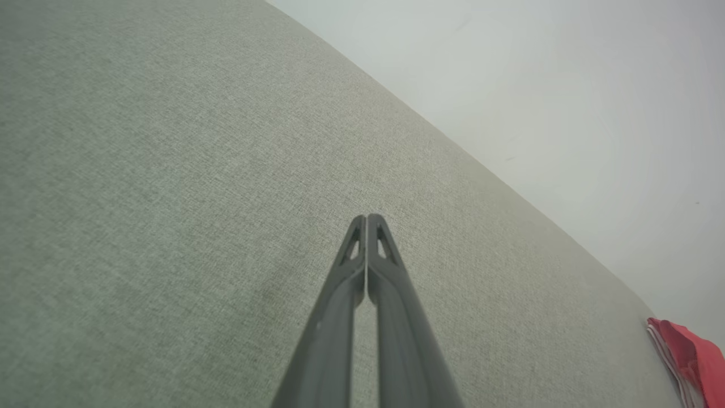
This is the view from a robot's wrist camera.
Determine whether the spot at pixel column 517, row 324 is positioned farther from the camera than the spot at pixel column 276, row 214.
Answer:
Yep
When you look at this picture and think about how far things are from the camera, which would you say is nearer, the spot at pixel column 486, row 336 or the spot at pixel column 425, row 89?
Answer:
The spot at pixel column 486, row 336
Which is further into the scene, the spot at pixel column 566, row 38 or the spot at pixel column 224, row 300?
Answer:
The spot at pixel column 566, row 38
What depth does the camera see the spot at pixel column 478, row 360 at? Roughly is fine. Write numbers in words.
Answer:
Twenty centimetres
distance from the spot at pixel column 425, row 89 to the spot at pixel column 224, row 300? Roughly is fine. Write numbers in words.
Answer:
Fifty-eight centimetres
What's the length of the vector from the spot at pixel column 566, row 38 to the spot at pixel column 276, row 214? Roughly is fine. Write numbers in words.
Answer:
Sixty centimetres
